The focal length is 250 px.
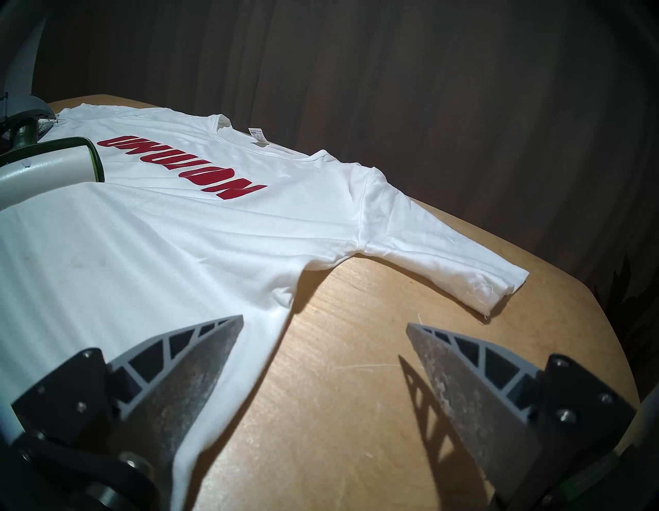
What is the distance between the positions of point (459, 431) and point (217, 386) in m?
0.088

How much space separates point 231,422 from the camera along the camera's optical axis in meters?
0.085

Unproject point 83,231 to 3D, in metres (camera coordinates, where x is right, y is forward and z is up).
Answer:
(-0.154, 0.134, 0.014)

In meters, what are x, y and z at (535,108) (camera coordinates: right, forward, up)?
(0.649, 0.637, 0.452)

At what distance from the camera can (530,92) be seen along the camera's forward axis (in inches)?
24.56

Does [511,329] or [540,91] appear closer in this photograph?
[511,329]

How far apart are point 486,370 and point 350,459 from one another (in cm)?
6.0

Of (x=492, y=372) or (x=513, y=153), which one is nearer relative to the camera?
(x=492, y=372)

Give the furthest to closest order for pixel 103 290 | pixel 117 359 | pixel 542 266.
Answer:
pixel 542 266 → pixel 103 290 → pixel 117 359

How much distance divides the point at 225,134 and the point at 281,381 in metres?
0.402

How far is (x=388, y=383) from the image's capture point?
0.378ft

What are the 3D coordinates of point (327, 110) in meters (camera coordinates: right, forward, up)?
(0.008, 0.937, 0.556)

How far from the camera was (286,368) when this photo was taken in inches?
4.27

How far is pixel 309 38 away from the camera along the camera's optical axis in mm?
827

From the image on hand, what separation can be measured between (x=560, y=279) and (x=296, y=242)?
35.5cm

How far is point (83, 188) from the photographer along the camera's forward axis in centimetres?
16.6

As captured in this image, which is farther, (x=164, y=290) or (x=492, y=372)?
(x=164, y=290)

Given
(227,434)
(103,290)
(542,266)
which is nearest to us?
(227,434)

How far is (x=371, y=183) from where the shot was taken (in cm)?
29.4

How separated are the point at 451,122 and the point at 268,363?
95.3 cm

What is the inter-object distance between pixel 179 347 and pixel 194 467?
0.041m

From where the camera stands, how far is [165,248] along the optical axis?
0.472 ft

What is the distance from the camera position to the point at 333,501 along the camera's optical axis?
0.234 feet
